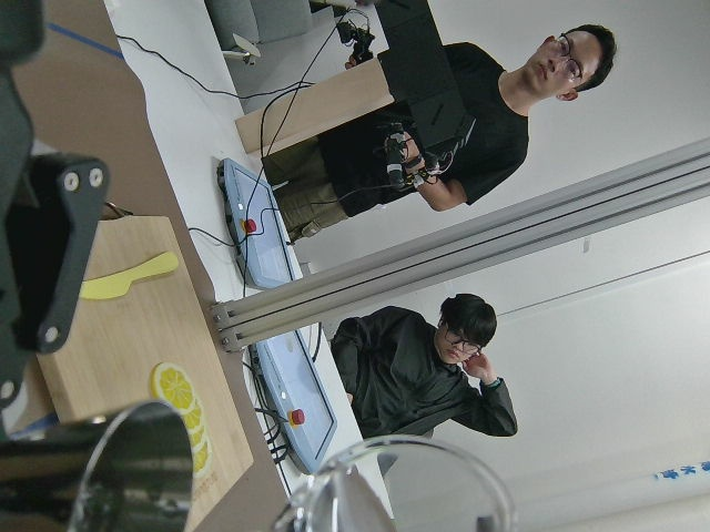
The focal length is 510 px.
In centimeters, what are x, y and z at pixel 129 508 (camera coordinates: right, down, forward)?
(-5.7, 6.1, 12.8)

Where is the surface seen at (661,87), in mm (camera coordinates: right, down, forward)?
(1377, -801, 2306)

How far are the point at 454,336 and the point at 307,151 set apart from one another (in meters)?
0.795

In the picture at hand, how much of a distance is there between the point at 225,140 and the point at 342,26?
47.3 centimetres

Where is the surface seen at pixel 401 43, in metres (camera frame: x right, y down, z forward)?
(0.106, -0.522, 1.213)

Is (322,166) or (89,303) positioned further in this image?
(322,166)

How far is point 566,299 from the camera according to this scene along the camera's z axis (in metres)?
2.481

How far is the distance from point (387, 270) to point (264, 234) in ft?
1.960

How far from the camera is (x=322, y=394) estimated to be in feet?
3.854

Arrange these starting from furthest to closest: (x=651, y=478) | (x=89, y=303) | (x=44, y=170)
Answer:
(x=651, y=478) → (x=89, y=303) → (x=44, y=170)

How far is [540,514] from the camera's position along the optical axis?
2387 millimetres

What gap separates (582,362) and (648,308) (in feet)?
1.296

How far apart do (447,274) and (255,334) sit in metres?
0.264

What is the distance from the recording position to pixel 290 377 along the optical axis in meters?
1.058

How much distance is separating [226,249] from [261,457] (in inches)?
18.28

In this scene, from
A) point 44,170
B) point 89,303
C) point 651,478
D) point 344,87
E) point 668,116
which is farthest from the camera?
point 651,478

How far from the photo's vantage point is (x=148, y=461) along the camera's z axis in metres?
0.129

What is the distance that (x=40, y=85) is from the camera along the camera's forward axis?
1.736ft

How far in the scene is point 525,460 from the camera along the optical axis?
2632mm

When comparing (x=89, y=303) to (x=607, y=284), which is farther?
(x=607, y=284)

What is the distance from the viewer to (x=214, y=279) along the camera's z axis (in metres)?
0.949

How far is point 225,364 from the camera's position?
67.3 centimetres

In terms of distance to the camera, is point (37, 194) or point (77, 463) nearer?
point (77, 463)
